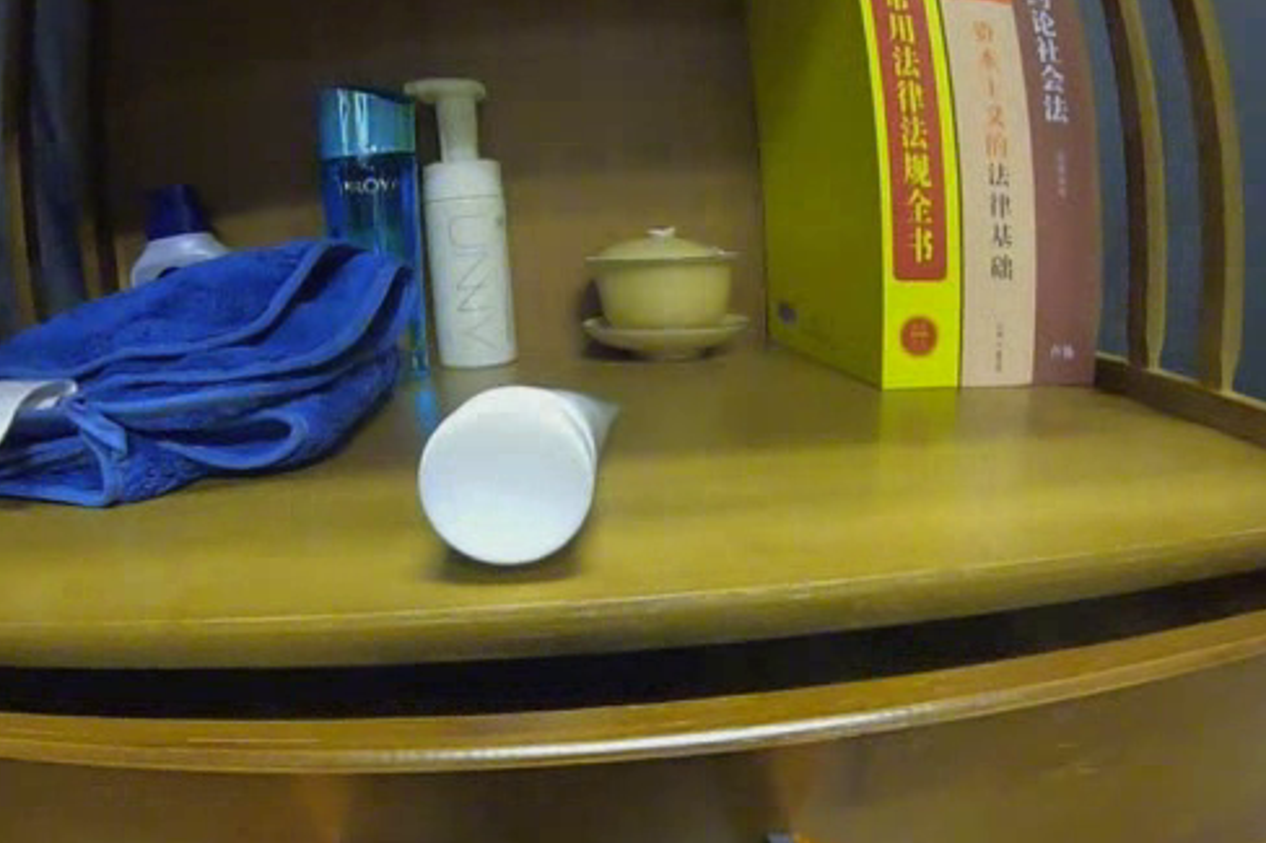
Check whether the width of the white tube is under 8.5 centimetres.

yes

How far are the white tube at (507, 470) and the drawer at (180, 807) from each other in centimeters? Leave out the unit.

11

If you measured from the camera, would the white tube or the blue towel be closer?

white tube

